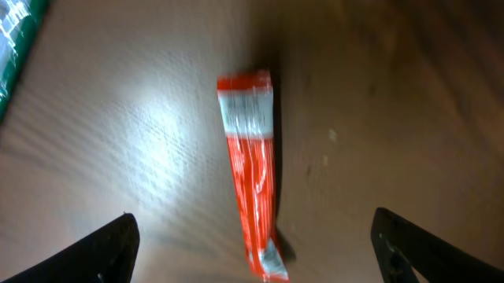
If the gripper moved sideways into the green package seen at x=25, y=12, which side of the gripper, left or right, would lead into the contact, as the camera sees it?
left

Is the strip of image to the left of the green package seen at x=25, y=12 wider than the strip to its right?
no

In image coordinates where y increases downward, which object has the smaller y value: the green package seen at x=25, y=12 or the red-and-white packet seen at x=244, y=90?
the green package

